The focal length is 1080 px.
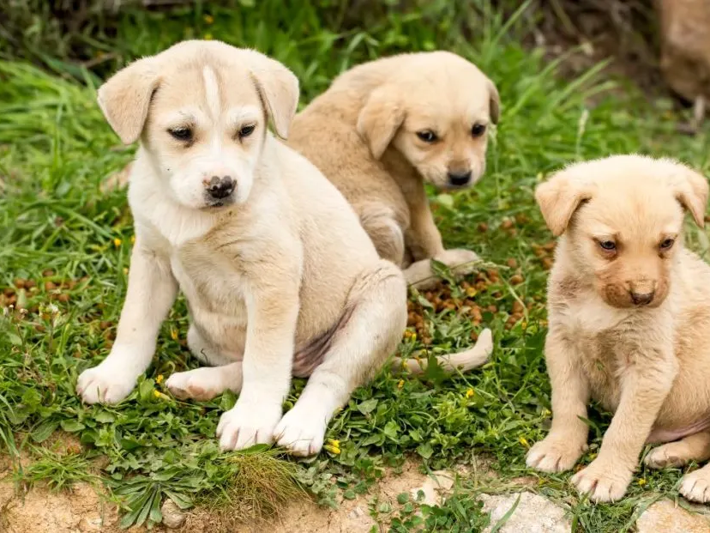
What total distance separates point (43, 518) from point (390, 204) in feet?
8.60

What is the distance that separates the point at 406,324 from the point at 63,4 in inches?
174

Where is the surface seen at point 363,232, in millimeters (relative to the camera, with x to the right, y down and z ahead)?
(43, -179, 5622)

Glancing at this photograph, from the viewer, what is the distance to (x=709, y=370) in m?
4.95

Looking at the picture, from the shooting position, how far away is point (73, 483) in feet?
16.1

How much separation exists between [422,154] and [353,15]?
2793mm

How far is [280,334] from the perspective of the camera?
4955 mm

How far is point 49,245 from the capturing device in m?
6.53

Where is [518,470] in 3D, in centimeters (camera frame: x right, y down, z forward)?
(76, 94, 496)

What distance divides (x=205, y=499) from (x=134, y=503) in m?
0.31

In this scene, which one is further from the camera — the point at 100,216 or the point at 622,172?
the point at 100,216

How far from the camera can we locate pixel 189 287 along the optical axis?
5.20 m

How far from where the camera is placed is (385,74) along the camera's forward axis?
21.0 ft

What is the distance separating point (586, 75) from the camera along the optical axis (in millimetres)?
8512

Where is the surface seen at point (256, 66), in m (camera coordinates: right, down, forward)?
(-0.44, -0.91, 4.89)

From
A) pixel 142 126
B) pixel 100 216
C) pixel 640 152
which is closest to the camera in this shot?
pixel 142 126

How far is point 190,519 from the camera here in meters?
4.71

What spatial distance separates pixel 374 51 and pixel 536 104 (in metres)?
1.34

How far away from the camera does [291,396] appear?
533 cm

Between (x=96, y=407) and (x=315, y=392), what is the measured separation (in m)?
1.05

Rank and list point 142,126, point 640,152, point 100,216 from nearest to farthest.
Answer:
1. point 142,126
2. point 100,216
3. point 640,152

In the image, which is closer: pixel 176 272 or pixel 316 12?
pixel 176 272

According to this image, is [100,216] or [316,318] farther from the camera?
[100,216]
